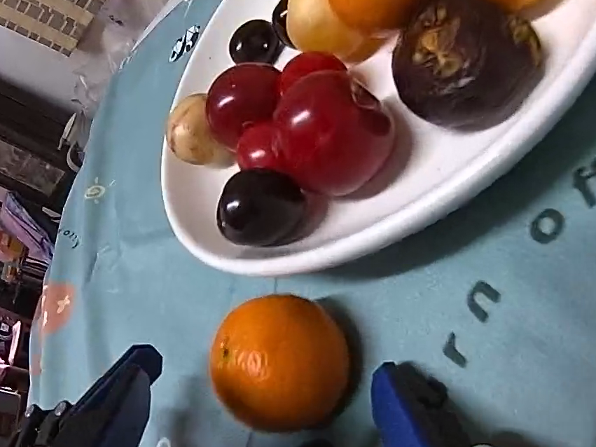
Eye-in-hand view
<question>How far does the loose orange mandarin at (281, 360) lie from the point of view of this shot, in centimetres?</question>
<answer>Its depth is about 11.8 centimetres.</answer>
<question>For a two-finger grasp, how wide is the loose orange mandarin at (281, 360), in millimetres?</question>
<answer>The loose orange mandarin at (281, 360): about 46 millimetres.</answer>
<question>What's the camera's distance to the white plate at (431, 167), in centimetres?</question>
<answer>Around 12.2 centimetres.</answer>
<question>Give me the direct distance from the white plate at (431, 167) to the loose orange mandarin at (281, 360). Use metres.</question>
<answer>The distance is about 0.073 metres.</answer>
